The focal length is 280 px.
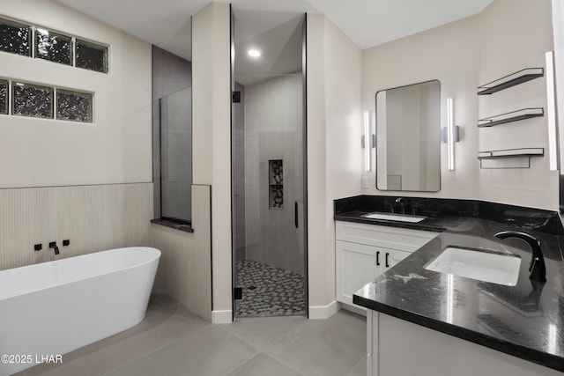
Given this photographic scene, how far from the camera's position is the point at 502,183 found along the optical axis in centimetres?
219

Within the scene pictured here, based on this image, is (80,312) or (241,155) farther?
(241,155)

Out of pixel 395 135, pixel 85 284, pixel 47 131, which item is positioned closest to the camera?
pixel 85 284

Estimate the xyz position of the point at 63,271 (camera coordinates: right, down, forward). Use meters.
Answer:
(-1.93, 0.74, 2.43)

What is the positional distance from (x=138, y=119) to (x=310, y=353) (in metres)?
2.90

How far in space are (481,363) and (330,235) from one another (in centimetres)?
191

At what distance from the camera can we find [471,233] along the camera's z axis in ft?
6.10

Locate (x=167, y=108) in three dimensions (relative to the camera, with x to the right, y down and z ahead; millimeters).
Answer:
(-1319, -917, 3197)

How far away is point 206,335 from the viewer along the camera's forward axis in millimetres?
2312

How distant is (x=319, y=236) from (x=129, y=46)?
284 centimetres

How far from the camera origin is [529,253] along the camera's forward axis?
140 centimetres

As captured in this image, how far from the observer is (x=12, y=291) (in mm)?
2123

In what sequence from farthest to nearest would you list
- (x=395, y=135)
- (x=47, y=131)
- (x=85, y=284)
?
(x=395, y=135) > (x=47, y=131) > (x=85, y=284)

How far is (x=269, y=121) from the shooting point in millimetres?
2764

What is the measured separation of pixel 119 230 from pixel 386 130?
121 inches

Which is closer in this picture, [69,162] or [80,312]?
[80,312]

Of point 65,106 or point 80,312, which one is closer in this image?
point 80,312

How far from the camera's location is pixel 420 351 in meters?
0.86

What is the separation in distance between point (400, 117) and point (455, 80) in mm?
565

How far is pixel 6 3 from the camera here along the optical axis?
2.21 meters

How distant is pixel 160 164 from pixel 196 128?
96 cm

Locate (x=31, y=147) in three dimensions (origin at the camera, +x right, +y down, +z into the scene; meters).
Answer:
(-2.14, -0.35, 2.36)

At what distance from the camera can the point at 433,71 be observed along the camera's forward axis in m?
2.75
